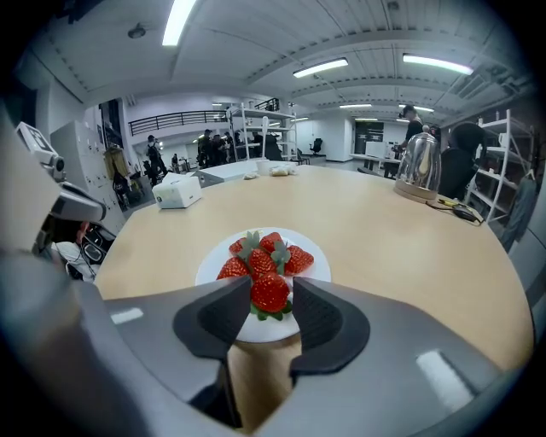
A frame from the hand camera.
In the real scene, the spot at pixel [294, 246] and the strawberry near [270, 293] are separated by 5 cm, point to point.
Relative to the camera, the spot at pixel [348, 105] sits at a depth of 355 cm.
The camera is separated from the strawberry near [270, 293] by 10 cm.
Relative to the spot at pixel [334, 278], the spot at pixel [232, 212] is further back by 17 cm.
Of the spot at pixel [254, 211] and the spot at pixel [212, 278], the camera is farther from the spot at pixel [254, 211].
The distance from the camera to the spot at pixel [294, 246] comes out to 14 cm.
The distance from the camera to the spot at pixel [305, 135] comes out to 549 cm.
